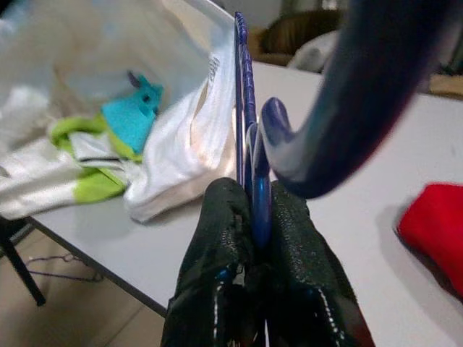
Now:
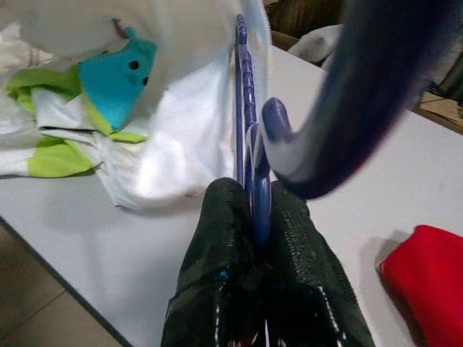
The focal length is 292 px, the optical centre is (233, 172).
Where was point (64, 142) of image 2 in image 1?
[99, 171]
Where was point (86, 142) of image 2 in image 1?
[116, 167]
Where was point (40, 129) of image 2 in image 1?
[79, 161]
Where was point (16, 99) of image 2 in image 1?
[57, 145]
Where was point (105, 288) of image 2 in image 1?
[150, 279]
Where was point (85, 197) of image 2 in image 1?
[123, 213]
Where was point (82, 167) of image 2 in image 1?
[116, 188]
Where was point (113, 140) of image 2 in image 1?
[135, 162]
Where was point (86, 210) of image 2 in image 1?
[125, 222]
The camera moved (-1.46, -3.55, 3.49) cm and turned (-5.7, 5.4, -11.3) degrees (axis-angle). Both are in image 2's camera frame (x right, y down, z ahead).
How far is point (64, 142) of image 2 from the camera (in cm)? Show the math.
Match in image 1: (99, 171)
Lens distortion: small
Corrected for the turn = (99, 171) rotated by (5.7, -5.4, 11.3) degrees = (69, 110)
Parallax in y = 110 − 142 = -32 px
Pixels from centre = 110 − 172 = -62 px
Depth = (focal length × move down − pixels from centre × move ahead) ÷ parallax = (292 × (-3.55) − (-62) × 3.49) ÷ (-32) = (-1036.6 − (-216.38)) ÷ (-32) = -820.22 ÷ (-32) = 25.6 cm
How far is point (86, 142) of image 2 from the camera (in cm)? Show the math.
Match in image 1: (116, 167)
Lens distortion: small
Corrected for the turn = (116, 167) rotated by (5.7, -5.4, 11.3) degrees = (88, 110)
Parallax in y = 110 − 142 = -32 px
Pixels from centre = 110 − 172 = -62 px
Depth = (focal length × move down − pixels from centre × move ahead) ÷ parallax = (292 × (-3.55) − (-62) × 3.49) ÷ (-32) = (-1036.6 − (-216.38)) ÷ (-32) = -820.22 ÷ (-32) = 25.6 cm
